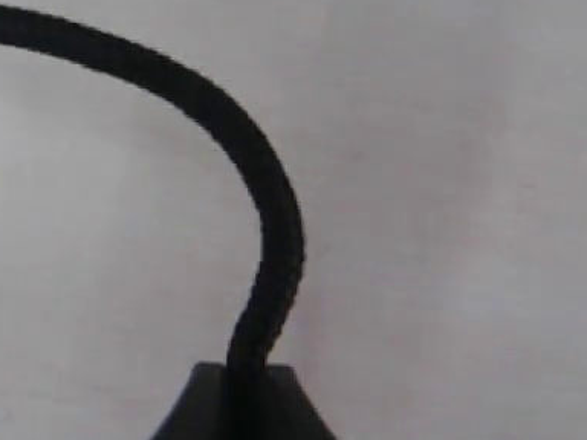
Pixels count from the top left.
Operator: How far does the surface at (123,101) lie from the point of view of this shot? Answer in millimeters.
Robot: 185 mm
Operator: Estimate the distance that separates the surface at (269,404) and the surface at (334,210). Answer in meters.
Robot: 0.103 m
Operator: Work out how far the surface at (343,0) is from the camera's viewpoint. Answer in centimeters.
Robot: 19.6 cm
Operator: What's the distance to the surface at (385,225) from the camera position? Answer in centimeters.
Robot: 20.2 cm
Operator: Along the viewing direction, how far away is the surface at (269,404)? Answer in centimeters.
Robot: 10.1 cm
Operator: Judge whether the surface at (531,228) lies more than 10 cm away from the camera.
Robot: yep
